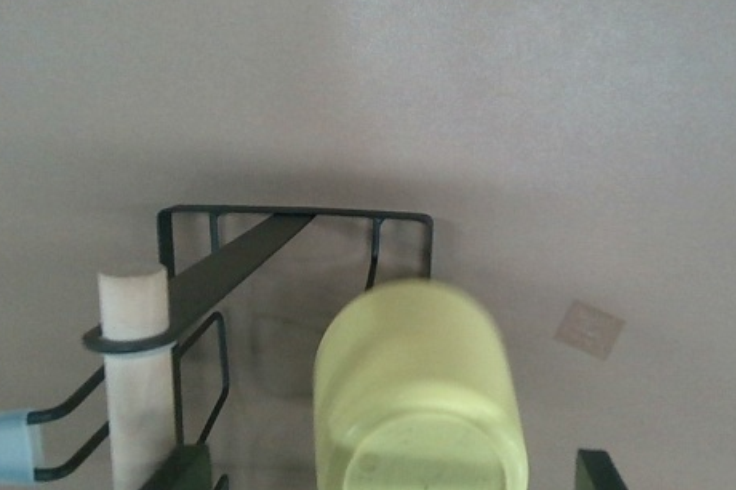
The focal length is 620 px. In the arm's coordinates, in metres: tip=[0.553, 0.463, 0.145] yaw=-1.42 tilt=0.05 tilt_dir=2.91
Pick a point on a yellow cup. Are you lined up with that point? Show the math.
Yellow cup: pixel (421, 447)
Spot straight below the gripper: (400, 463)
Error right in the picture ≈ 0.006 m
Error up in the picture ≈ 0.007 m
Picture right, in the arm's axes = (cos(yaw), sin(yaw)) = (cos(-1.42), sin(-1.42)) = (0.150, -0.989)
Picture up, in the arm's axes = (-sin(yaw), cos(yaw)) = (0.989, 0.150)
Move = error right × picture right + error up × picture up = 0.006 × (0.150, -0.989) + 0.007 × (0.989, 0.150) = (0.008, -0.005) m
Target = tip + move = (0.553, 0.463) + (0.008, -0.005) = (0.561, 0.458) m
Distance to move = √(0.008² + (-0.005)²) = 0.009 m
Lined up (within 0.02 m)? 0.009 < 0.02, so yes
